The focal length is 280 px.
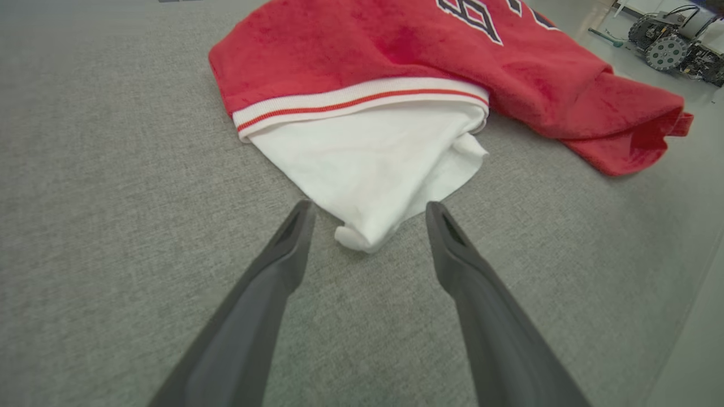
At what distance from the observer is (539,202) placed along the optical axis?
6.75 inches

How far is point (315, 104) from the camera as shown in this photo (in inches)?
6.19

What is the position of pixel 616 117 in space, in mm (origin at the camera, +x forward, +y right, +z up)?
(201, 193, 58)

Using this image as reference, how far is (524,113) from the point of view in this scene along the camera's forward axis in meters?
0.19

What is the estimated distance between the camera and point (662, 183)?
0.23 metres

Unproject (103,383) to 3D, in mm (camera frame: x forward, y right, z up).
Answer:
(83, -82, -61)

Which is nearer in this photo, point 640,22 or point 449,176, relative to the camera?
point 449,176

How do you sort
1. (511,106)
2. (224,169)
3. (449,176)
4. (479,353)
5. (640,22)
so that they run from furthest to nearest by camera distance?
1. (640,22)
2. (511,106)
3. (449,176)
4. (224,169)
5. (479,353)

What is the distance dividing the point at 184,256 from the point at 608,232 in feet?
0.80

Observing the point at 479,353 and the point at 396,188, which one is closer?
the point at 479,353

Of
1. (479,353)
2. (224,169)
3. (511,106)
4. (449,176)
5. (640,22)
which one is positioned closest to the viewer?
(479,353)

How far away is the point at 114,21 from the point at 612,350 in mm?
402

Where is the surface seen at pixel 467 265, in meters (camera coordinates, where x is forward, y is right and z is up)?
(0.077, 0.030, -0.020)

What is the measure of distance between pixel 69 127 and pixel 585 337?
281mm

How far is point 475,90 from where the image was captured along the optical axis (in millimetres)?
173

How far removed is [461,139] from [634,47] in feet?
9.43

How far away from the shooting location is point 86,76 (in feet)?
0.52

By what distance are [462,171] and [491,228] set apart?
36 millimetres

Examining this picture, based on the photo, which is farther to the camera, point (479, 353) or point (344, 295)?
point (344, 295)

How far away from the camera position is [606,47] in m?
1.78

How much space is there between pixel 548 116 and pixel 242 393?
22.8 cm

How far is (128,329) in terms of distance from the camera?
9.2 centimetres

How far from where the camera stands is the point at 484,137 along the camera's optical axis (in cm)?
19.4
